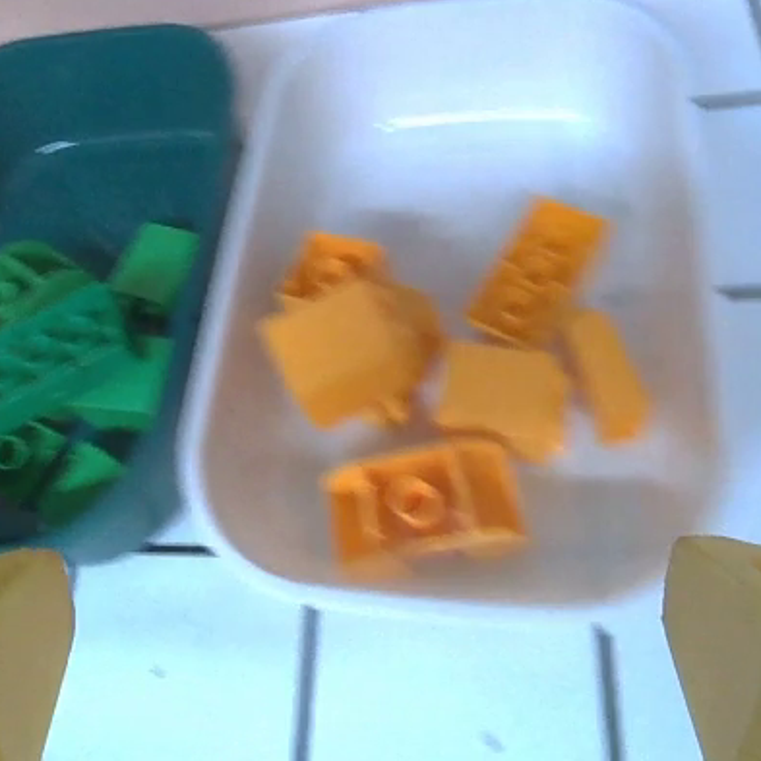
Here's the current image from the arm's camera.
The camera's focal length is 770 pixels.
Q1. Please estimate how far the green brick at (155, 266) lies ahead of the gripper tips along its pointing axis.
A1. about 24.6 cm

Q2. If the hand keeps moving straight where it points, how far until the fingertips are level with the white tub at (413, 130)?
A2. about 29.5 cm

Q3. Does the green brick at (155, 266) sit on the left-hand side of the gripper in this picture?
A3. yes

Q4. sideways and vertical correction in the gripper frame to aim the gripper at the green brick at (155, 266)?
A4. 8.8 cm to the left, 6.5 cm down

